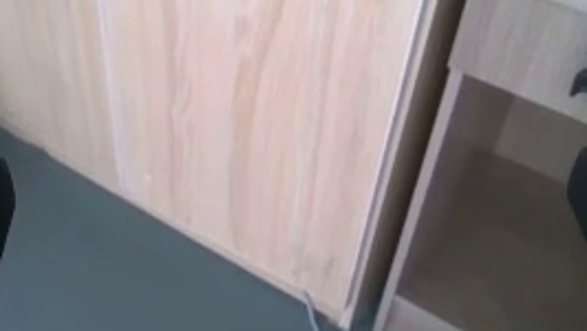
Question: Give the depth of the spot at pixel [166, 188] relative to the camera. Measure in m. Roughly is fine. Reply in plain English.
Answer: From the viewpoint of this photo, the spot at pixel [166, 188] is 1.06 m away.

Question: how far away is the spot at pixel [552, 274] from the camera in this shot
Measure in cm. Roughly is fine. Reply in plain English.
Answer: The spot at pixel [552, 274] sits 105 cm from the camera.

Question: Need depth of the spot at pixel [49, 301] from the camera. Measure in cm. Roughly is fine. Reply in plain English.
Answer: The estimated depth of the spot at pixel [49, 301] from the camera is 104 cm.

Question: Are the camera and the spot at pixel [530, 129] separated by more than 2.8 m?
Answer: No

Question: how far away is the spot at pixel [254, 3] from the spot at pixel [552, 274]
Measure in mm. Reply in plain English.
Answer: Taking depth into account, the spot at pixel [552, 274] and the spot at pixel [254, 3] are 584 mm apart.

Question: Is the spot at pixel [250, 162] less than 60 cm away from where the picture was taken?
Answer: No

